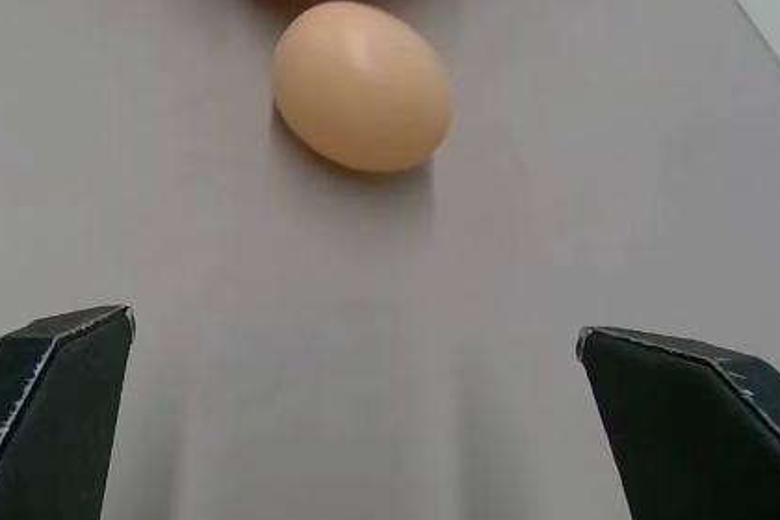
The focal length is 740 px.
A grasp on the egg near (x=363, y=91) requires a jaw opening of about 4 centimeters.
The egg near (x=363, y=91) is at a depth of 17 centimeters.
